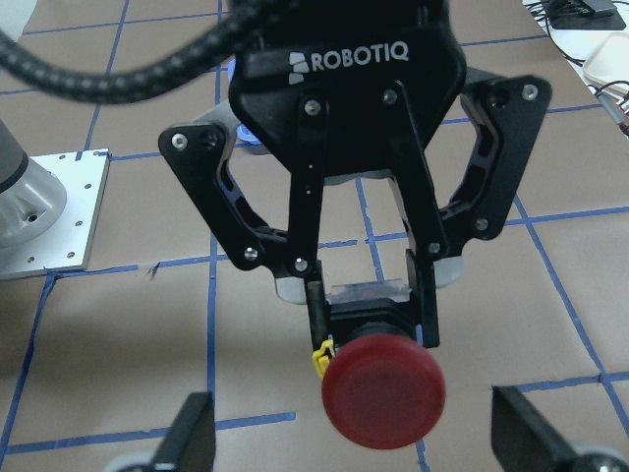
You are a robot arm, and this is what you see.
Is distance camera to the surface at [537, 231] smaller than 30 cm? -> No
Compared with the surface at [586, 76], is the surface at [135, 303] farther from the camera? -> No
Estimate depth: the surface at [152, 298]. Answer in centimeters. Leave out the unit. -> 64.6
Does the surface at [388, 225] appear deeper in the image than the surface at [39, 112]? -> No
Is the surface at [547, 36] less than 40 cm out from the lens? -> No
